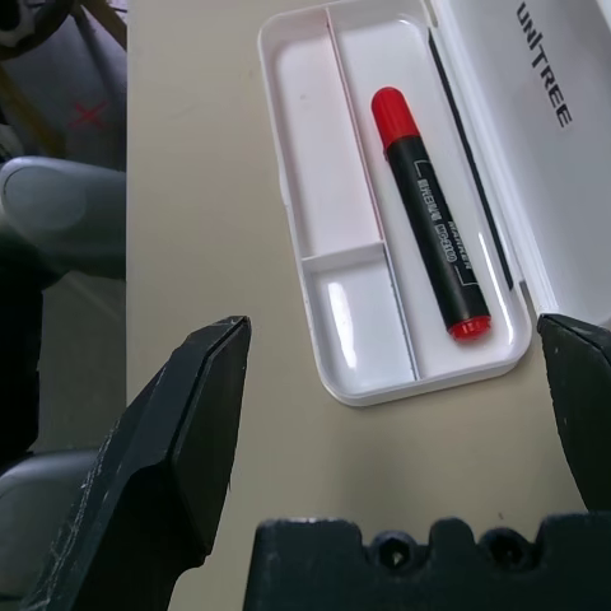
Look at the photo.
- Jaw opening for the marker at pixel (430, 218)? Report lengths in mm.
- 17 millimetres, roughly.
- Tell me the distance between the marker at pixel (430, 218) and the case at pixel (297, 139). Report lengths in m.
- Around 0.083 metres.
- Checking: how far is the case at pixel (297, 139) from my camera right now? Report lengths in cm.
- 24.7 centimetres or so.
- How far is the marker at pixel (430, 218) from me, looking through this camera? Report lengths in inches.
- 8.4 inches.
